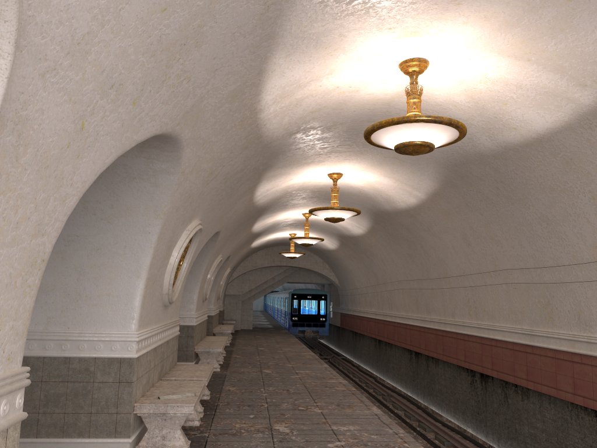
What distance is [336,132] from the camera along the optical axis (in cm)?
739

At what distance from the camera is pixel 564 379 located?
7271 mm

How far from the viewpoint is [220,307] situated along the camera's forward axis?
2301cm

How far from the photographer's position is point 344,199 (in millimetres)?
12336

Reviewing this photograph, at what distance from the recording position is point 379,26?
14.6 ft

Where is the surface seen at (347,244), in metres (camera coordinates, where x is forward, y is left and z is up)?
(17.67, -1.66, -0.69)

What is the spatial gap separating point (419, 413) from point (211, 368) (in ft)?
18.1

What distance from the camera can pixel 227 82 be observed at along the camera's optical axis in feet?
13.3

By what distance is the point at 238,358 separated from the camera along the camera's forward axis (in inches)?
536

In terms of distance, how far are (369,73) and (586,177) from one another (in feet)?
9.11

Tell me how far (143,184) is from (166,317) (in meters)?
2.87

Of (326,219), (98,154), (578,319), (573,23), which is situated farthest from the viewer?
(326,219)

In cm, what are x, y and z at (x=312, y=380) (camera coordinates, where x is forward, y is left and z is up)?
(1026, -28, -311)

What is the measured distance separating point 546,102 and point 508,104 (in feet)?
1.41

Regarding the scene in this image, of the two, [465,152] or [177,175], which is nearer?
[177,175]

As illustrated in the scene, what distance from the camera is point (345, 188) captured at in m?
11.2

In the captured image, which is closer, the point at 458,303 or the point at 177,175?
the point at 177,175

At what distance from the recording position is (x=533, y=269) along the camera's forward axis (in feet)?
25.7

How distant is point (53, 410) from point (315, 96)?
421 centimetres

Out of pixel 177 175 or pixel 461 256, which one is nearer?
pixel 177 175

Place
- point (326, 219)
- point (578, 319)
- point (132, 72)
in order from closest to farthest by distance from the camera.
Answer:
1. point (132, 72)
2. point (578, 319)
3. point (326, 219)

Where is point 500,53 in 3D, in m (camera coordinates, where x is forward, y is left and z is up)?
(4.88, -1.91, 1.61)

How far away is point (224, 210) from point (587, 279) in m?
5.45
